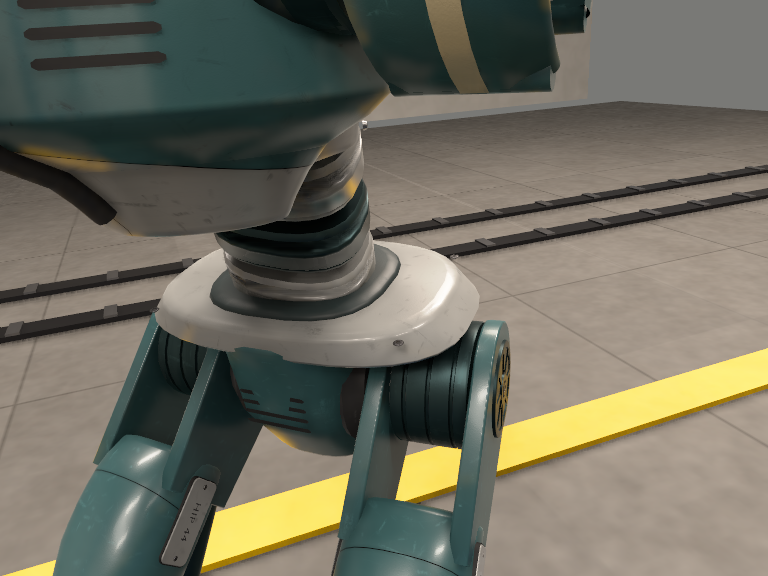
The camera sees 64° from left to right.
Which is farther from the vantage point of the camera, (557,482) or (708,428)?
(708,428)

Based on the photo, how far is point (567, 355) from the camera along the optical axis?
2.009 metres

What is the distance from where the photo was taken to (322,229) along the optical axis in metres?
0.453

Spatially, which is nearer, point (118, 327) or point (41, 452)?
point (41, 452)

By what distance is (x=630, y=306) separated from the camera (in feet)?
7.677

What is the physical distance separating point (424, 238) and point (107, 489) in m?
2.860

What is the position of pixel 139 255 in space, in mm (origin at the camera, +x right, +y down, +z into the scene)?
(-1329, -177, 3361)

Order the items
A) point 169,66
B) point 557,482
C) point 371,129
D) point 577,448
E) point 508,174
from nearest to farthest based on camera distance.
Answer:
point 169,66 < point 557,482 < point 577,448 < point 508,174 < point 371,129

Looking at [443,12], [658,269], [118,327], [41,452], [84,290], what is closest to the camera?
[443,12]

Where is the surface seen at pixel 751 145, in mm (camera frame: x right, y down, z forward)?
(3181, -1233, 5349)

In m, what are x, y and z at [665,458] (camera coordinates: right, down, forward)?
(0.680, 0.412, 1.494)

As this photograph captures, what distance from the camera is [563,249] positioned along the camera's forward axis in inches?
118.90

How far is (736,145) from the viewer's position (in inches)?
212.33

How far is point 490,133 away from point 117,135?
7115 millimetres

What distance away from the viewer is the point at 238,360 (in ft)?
1.706

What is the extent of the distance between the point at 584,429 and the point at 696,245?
5.808 ft

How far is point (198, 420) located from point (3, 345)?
2198 mm

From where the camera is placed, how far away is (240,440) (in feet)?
2.046

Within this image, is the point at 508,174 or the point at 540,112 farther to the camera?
the point at 540,112

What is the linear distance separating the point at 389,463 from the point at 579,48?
10.737 meters

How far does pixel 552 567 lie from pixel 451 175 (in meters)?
3.980

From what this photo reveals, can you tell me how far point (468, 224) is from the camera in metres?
3.543

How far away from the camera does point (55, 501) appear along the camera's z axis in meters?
1.481
